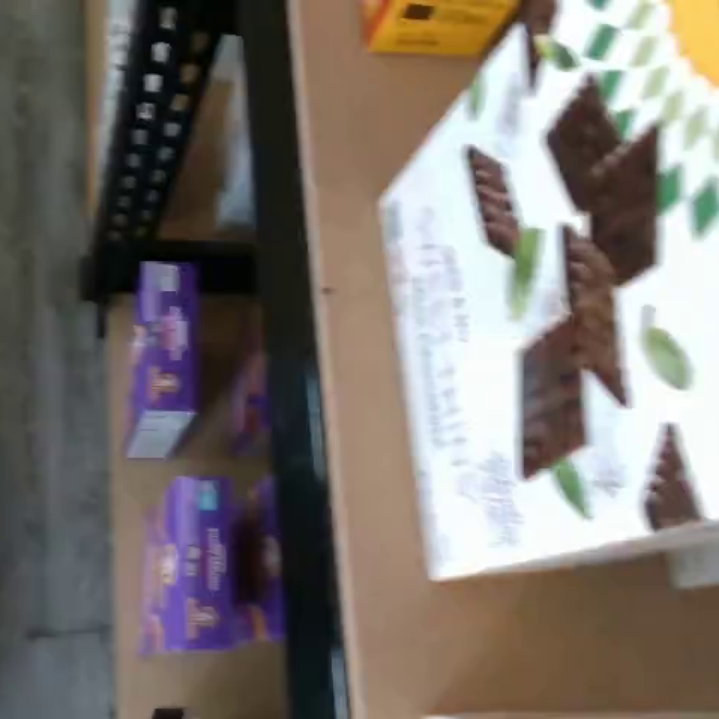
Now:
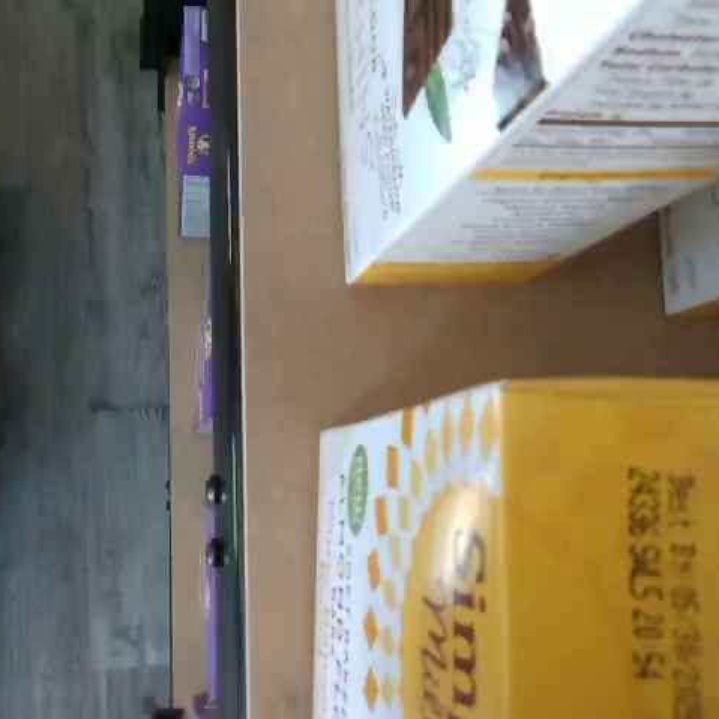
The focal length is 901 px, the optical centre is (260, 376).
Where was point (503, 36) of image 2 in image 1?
[656, 473]
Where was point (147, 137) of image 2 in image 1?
[85, 363]
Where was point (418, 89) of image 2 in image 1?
[542, 468]
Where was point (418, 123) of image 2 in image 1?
[541, 491]
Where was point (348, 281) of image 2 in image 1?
[432, 578]
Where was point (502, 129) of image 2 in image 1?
[655, 530]
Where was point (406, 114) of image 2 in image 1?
[525, 480]
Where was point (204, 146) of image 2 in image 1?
[166, 383]
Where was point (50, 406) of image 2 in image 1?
out of view
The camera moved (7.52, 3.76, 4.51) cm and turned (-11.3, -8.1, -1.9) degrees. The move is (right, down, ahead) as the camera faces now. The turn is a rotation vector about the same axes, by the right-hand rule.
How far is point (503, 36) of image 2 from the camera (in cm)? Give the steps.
Same point in image 1: (656, 473)
Lens distortion: small
Corrected for the turn = (656, 473) rotated by (11.3, 8.1, 1.9) degrees = (817, 311)
Shift in x = 817 - 503 = 314 px
Pixels from centre = 817 - 260 = 557 px
Depth = (focal length * move right - pixels from centre * move ahead) / shift = (901 * 7.52 - 557 * 4.51) / 314 = (6775.52 - 2512.07) / 314 = 4263.45 / 314 = 13.6 cm
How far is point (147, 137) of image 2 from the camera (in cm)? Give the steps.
Same point in image 1: (85, 363)
Lens distortion: small
Corrected for the turn = (85, 363) rotated by (11.3, 8.1, 1.9) degrees = (216, 180)
Shift in x = 216 - 147 = 69 px
Pixels from centre = 216 - 260 = -44 px
Depth = (focal length * move right - pixels from centre * move ahead) / shift = (901 * 7.52 - (-44) * 4.51) / 69 = (6775.52 - (-198.44)) / 69 = 6973.96 / 69 = 101.1 cm
